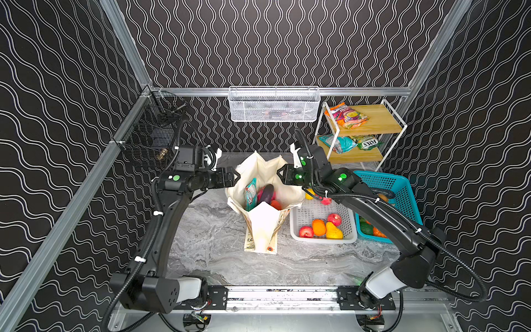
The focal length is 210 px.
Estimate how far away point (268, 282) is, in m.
0.802
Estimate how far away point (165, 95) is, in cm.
94.2
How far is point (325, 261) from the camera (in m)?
0.851
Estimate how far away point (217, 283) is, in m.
0.794
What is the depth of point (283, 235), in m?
0.914
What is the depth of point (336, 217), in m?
0.912
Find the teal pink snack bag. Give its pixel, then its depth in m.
(250, 191), 0.875 m
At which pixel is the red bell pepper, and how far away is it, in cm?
(274, 202), 91.2 cm
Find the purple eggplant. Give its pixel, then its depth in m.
(268, 190), 0.932 m
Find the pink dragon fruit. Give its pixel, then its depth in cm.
(260, 192), 95.9 cm
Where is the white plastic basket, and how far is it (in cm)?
(304, 215), 97.3 cm
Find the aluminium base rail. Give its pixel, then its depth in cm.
(219, 298), 75.4 cm
